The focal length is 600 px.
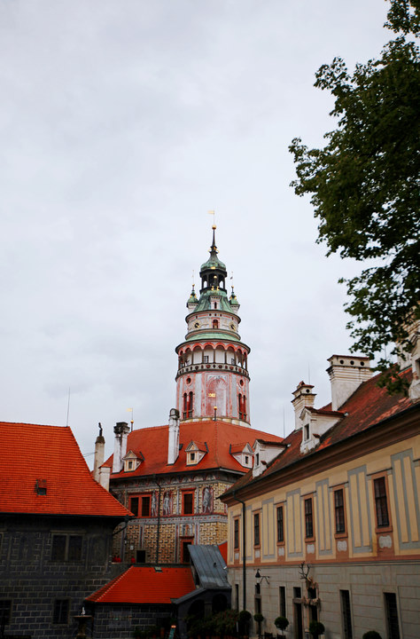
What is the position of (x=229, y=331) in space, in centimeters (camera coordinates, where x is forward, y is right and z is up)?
(6150, 205, -123)

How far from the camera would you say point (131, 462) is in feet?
141

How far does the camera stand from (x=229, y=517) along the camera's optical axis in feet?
99.3

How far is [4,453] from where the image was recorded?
31.5 meters

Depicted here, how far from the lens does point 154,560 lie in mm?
38750

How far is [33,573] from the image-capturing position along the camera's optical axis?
27859 millimetres

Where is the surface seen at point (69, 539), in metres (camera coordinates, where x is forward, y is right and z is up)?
(28.97, -6.79, -10.60)

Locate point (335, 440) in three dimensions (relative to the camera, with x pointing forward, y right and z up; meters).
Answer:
(19.39, 4.06, -3.91)

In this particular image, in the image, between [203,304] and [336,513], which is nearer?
[336,513]

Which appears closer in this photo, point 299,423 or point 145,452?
point 299,423

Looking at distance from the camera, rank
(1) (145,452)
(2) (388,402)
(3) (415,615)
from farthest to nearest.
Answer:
(1) (145,452) → (2) (388,402) → (3) (415,615)

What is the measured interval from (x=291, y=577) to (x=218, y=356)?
38658 millimetres

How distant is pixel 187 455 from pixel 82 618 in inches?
662

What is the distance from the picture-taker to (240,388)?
58.8 meters

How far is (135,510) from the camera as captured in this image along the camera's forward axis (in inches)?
1628

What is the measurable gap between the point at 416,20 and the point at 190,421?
158ft

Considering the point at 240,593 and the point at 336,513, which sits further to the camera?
the point at 240,593

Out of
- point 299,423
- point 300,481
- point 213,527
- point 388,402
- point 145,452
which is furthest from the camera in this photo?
point 145,452

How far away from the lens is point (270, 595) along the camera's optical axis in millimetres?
23172

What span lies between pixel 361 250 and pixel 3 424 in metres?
26.6

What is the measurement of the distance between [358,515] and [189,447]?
80.4 ft

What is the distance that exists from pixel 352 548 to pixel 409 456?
400cm

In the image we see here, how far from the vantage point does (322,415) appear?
21.8m
